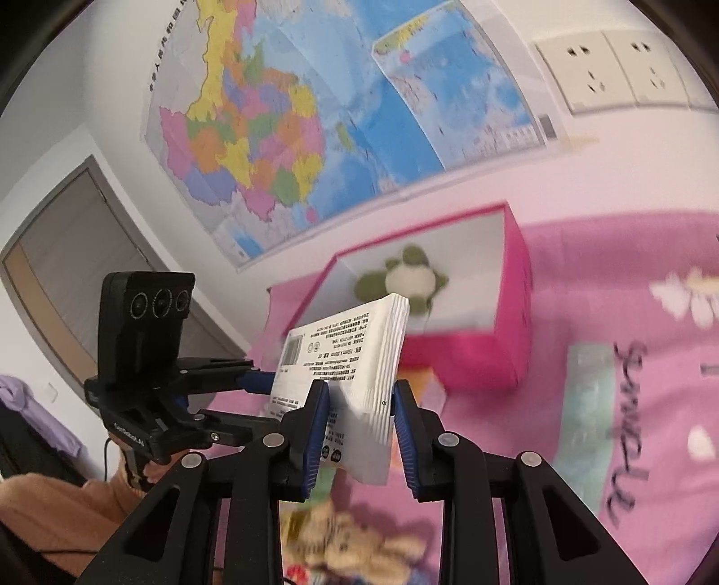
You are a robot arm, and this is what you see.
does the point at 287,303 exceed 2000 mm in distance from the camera no
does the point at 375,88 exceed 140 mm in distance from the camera yes
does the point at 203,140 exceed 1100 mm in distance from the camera no
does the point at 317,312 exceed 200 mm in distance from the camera yes
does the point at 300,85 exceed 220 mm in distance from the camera yes
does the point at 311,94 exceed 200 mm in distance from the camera yes
